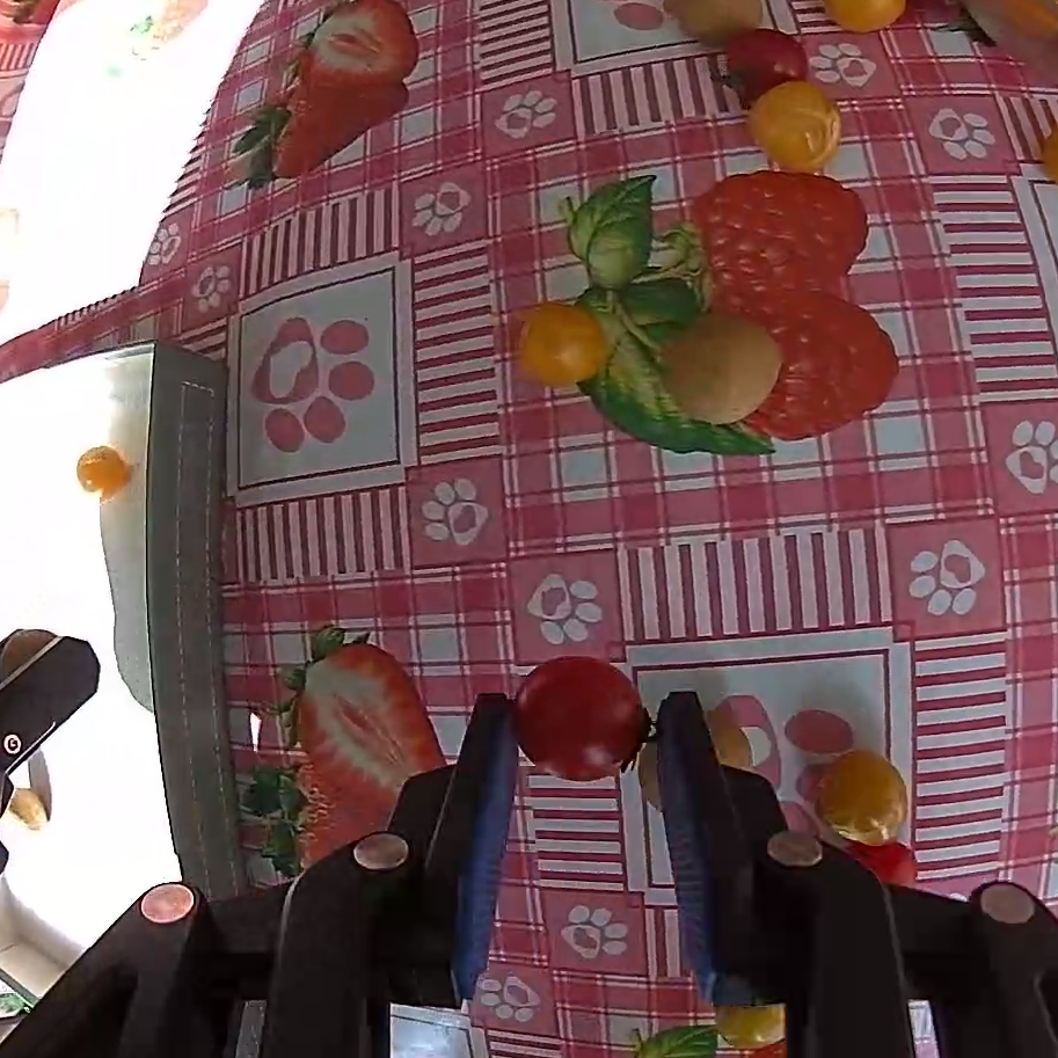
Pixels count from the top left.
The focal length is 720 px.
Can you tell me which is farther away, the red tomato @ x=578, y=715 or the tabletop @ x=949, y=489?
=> It would be the tabletop.
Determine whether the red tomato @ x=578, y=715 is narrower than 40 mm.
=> Yes.
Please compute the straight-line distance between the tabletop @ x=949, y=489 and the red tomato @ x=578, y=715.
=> Close to 11.0 cm.
